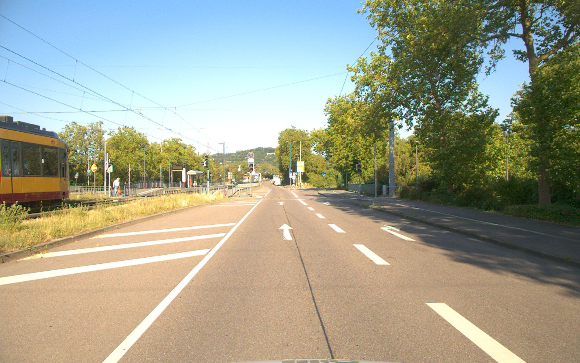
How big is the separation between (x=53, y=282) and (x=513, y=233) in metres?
11.2

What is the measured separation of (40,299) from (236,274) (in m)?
2.89

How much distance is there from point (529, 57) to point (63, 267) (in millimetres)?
17942

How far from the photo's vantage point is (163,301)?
6210 millimetres

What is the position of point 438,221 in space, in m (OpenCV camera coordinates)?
(5.12, 1.46, 17.38)

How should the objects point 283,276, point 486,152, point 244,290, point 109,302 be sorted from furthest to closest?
point 486,152
point 283,276
point 244,290
point 109,302

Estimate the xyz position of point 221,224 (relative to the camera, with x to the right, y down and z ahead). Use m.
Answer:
(-2.51, 1.50, 16.81)

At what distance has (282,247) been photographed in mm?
11287

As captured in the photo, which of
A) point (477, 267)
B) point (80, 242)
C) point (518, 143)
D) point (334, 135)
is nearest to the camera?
point (477, 267)

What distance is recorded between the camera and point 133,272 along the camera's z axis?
8.05 meters

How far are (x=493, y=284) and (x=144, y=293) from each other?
5.10m

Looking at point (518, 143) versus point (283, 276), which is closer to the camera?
point (283, 276)

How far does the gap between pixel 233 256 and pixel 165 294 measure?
322cm

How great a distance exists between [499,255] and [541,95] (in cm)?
1079

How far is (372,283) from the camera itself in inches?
289

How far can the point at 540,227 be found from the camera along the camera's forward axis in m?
14.3

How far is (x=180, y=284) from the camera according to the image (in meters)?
7.15

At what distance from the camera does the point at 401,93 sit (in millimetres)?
26504

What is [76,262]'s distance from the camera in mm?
8908

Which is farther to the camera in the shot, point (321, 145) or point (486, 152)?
point (321, 145)

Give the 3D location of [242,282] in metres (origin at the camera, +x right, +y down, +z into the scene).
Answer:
(-0.79, 1.49, 7.32)

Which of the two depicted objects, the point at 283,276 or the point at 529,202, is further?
the point at 529,202

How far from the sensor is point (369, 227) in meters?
16.3
